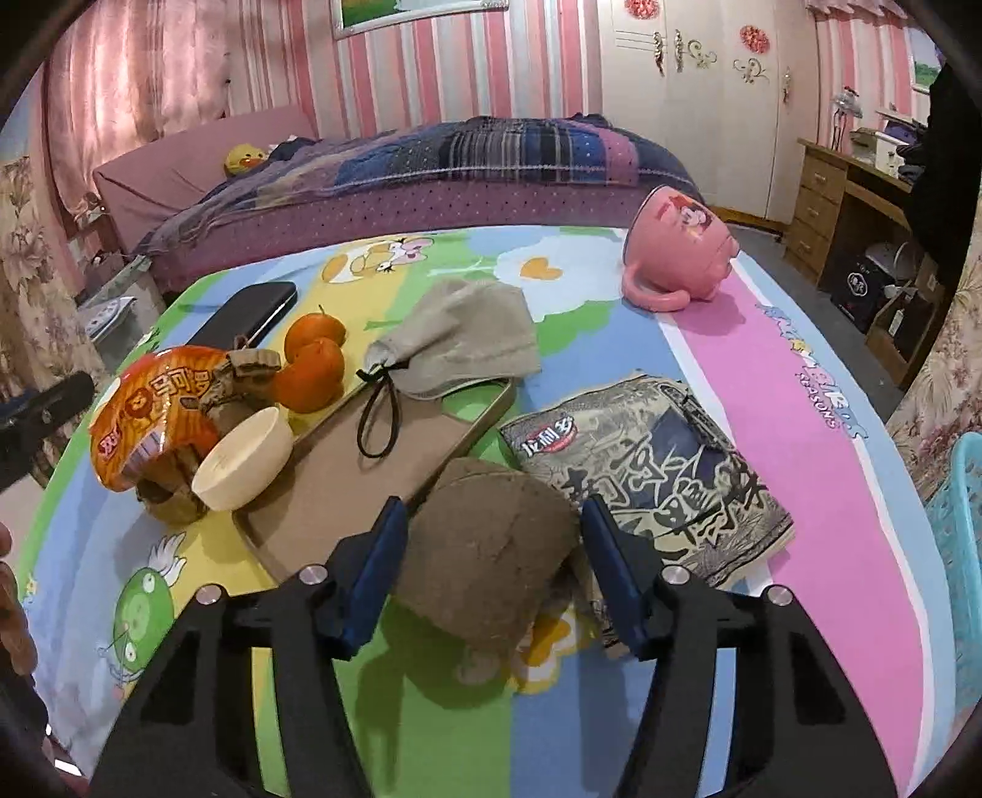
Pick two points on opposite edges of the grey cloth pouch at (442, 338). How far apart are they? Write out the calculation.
True size ≈ 8.8 cm
Endpoints: (364, 358), (529, 316)
Size in pixels = √((529 − 364)² + (358 − 316)²) = 170 px
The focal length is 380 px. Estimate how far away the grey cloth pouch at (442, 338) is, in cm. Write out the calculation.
Distance from the camera = focal length × true size / size in pixels = 380 × 8.8 / 170 = 19.7 cm
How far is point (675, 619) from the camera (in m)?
0.06
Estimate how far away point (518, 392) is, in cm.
19.7
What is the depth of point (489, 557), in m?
0.09
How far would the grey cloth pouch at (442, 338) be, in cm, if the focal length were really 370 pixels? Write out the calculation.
Distance from the camera = focal length × true size / size in pixels = 370 × 8.8 / 170 = 19.2 cm
